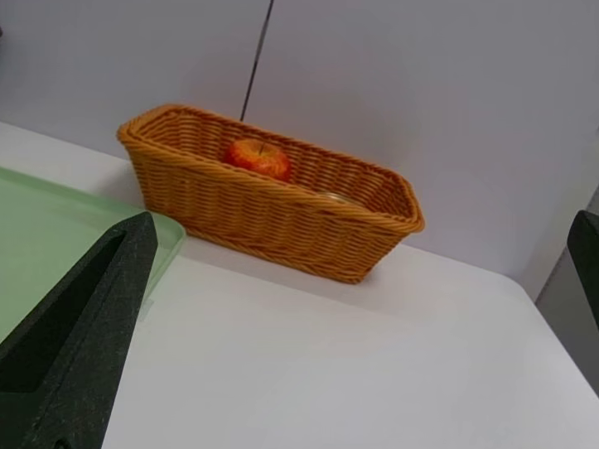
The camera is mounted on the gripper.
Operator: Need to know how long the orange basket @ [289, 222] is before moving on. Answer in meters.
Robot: I'd put the orange basket @ [289, 222] at 0.26 meters.
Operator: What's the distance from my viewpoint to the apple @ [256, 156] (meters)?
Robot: That's 0.57 meters.
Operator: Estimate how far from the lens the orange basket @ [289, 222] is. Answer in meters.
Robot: I'd say 0.50 meters.
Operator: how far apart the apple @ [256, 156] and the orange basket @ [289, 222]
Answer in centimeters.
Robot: Around 11 centimeters, point to point.
